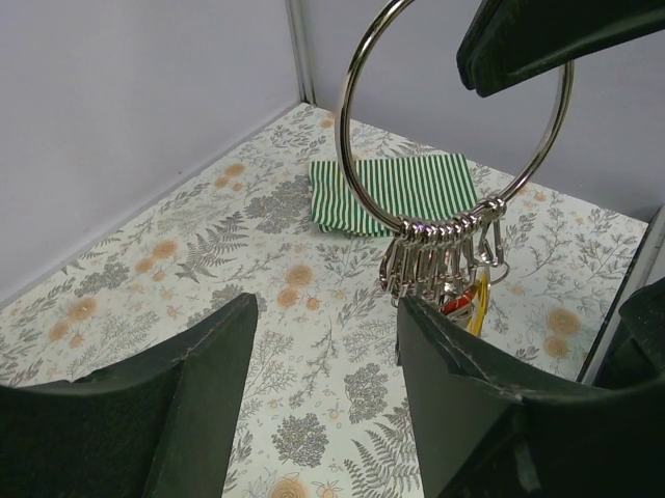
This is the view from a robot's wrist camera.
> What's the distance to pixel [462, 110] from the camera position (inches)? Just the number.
29.1
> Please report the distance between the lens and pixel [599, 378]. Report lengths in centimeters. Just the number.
45.0
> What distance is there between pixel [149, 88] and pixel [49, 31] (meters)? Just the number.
0.156
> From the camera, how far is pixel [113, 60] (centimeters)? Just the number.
61.6
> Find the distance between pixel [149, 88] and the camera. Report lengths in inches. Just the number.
26.7
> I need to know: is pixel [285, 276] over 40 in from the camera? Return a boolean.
false
